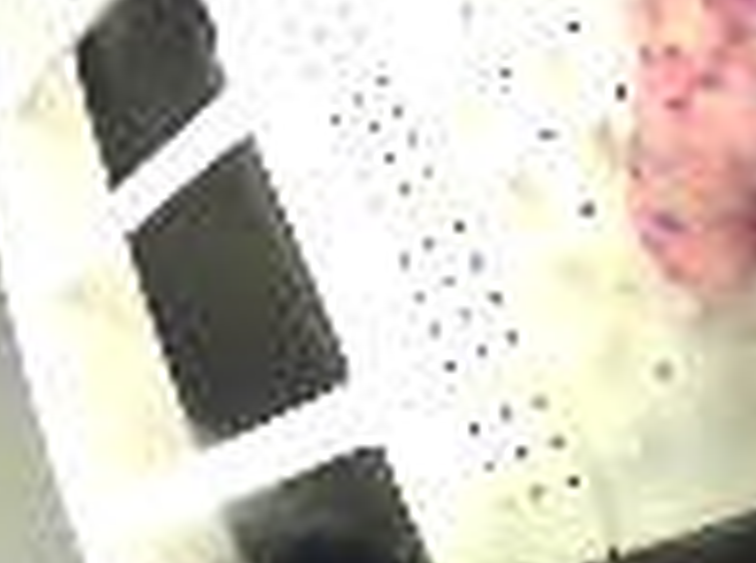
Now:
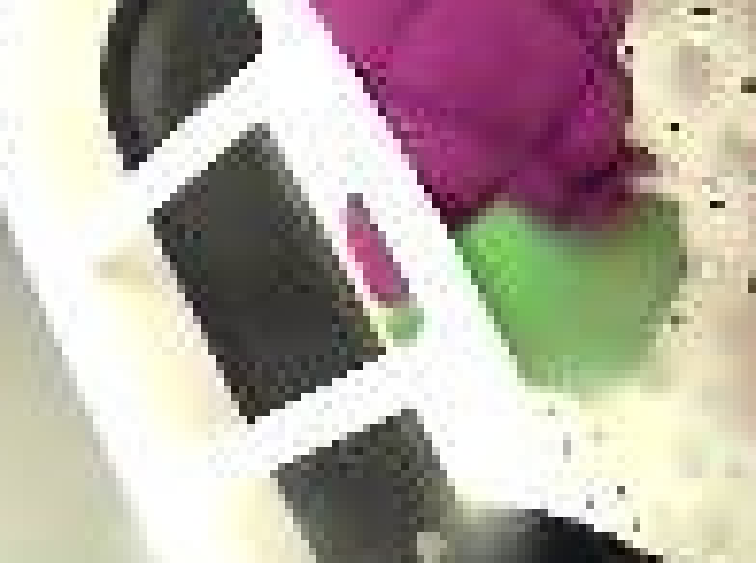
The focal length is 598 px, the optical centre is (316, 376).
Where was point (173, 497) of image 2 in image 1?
[46, 304]
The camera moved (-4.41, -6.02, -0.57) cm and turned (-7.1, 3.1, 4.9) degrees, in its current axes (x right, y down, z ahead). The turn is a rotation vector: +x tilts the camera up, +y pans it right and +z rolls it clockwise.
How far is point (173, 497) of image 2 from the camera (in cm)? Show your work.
Same point in image 1: (46, 304)
Lens distortion: too large to triangulate
Depth ≈ 14.4 cm
